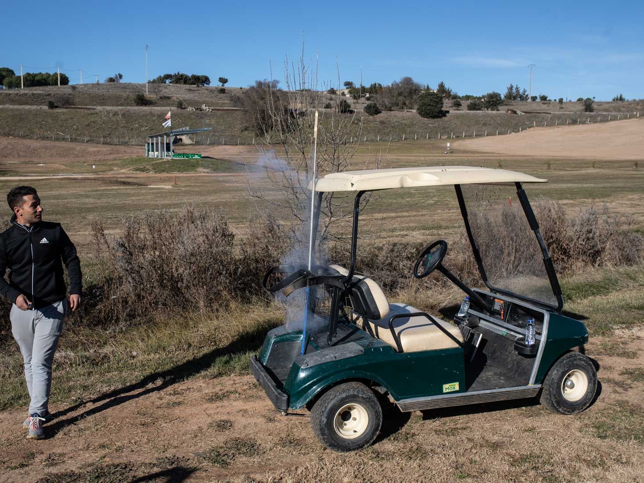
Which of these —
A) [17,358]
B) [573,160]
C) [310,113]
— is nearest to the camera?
[17,358]

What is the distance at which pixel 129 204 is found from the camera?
23006 millimetres

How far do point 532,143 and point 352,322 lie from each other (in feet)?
215

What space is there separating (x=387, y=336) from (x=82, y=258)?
8832 millimetres

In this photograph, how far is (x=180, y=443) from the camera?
420 centimetres

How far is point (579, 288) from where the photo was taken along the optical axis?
9.55m

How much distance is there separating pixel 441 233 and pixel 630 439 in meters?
11.7

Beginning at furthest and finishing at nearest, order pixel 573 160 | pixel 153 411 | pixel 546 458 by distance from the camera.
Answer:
pixel 573 160 → pixel 153 411 → pixel 546 458

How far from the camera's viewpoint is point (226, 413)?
4.74 metres

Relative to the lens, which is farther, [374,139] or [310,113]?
[374,139]

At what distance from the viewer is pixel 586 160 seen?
4947 cm

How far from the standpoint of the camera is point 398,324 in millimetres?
4480

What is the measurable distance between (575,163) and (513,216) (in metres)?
45.1

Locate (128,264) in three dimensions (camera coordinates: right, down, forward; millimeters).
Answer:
(-2328, 276, 7192)

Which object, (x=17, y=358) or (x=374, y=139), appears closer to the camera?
(x=17, y=358)

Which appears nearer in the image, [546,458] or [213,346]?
[546,458]

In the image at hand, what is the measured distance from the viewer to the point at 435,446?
4.20m

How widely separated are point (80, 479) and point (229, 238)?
4596mm

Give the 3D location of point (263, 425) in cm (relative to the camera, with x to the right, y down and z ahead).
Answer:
(-44, 138, 452)

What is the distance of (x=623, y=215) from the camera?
59.3 feet

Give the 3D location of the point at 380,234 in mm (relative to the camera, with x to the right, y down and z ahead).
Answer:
(1508, -178, 15500)

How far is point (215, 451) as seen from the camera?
13.4ft

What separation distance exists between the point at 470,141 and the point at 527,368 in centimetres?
6875
